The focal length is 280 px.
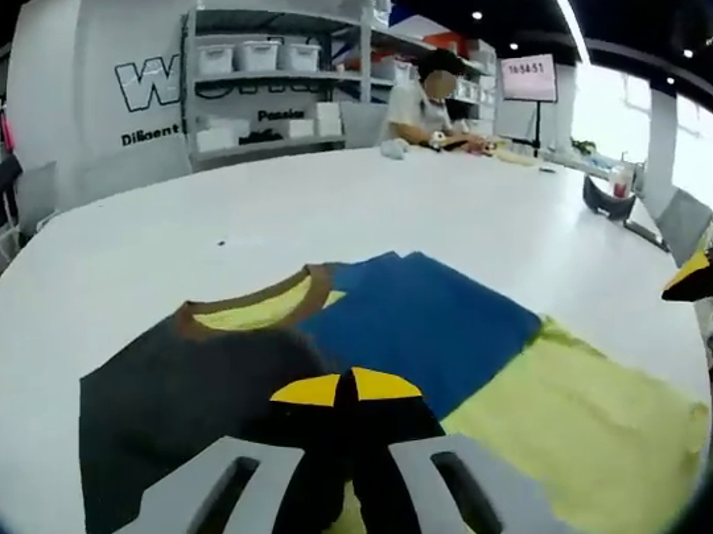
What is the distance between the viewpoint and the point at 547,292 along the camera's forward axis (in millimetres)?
241

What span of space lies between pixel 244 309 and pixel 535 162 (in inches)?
59.42

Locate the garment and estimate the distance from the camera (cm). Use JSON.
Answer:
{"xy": [437, 328], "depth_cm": 19.4}

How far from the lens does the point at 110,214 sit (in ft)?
1.43

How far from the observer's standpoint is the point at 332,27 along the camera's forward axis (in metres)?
1.87

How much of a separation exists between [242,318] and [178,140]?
916 mm

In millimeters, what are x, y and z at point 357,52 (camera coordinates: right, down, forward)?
(48, -2244, 2307)

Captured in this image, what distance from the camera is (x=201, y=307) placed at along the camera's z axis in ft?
0.68

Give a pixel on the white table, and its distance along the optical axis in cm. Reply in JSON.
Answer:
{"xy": [306, 208], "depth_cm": 43.0}

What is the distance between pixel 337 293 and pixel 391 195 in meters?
0.32

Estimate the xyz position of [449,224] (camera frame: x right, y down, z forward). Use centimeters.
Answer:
(13.4, -5.9, 38.3)

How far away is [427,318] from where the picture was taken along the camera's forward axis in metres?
0.20

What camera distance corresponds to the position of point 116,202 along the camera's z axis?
0.52m

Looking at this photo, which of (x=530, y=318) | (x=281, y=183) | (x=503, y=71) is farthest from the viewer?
(x=503, y=71)

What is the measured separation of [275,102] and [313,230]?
2559 millimetres

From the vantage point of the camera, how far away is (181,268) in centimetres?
26.7

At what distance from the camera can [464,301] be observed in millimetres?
215

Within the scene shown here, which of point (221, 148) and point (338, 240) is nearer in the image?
point (338, 240)

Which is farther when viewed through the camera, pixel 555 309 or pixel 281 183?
pixel 281 183
